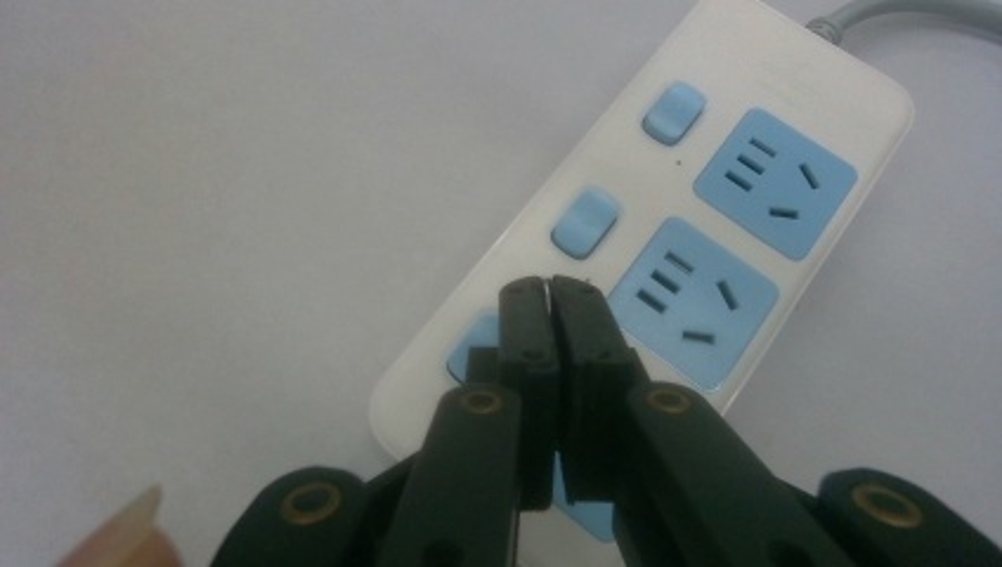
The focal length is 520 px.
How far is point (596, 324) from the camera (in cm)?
8.4
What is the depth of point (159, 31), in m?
0.181
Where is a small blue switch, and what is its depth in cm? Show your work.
Position in the image: (669, 119)
Opposite edges: (656, 100), (689, 124)
Span in the image = sqrt((689 - 656)^2 + (124 - 100)^2) = 41 px
True span: about 1.1 cm
Depth = focal length * true span / span in the image = 520 * 1.1 / 41 = 14.0 cm
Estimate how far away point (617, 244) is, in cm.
13.3
